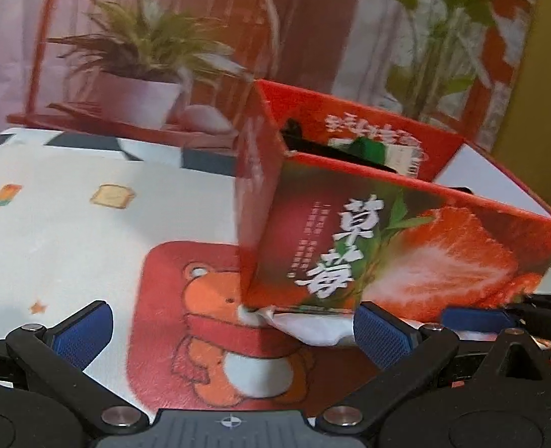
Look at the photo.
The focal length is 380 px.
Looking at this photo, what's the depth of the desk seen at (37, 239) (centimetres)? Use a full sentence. The scene depth at the desk seen at (37, 239) is 28.0 cm.
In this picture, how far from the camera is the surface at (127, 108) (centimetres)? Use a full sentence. The depth of the surface at (127, 108) is 59.0 cm.
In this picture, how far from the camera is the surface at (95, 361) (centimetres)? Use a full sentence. The surface at (95, 361) appears at a camera distance of 20.8 cm.
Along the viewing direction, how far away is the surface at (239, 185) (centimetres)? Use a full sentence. In this image, the depth of the surface at (239, 185) is roughly 41.0 cm.
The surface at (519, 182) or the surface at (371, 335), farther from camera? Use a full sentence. Given the surface at (519, 182) and the surface at (371, 335), the farther one from the lens is the surface at (519, 182).
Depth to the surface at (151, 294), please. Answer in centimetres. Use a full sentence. The z-distance from the camera to the surface at (151, 294) is 27.3 cm.
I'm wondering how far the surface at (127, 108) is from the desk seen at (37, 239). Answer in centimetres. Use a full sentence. The estimated distance from the surface at (127, 108) to the desk seen at (37, 239) is 37.9 cm.
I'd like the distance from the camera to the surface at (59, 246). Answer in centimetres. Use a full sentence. From where the picture was taken, the surface at (59, 246) is about 28.2 cm away.
